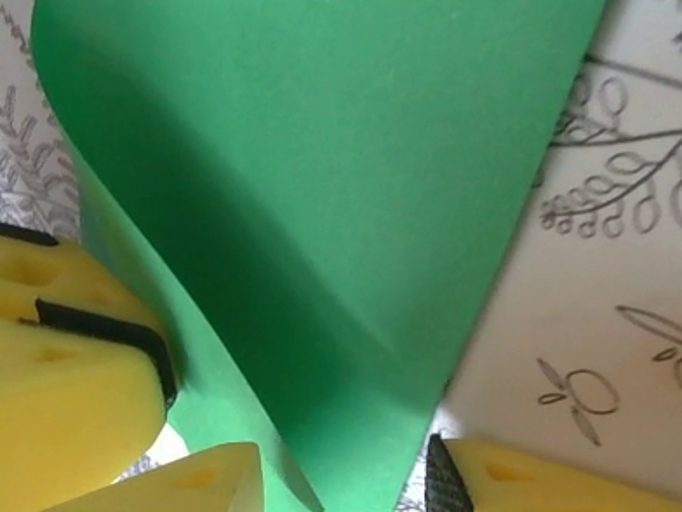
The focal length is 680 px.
| z offset the point at (147, 235) from the point at (439, 40) (cm) | 6.0 |
| closer to camera (the point at (515, 65) vs the point at (286, 222)) | point at (515, 65) |
| the point at (587, 478) camera range (cm) | 7.8 |
| depth to the point at (514, 460) (cm) | 8.3 |
| measured depth of the point at (555, 188) (cm) | 6.9 |
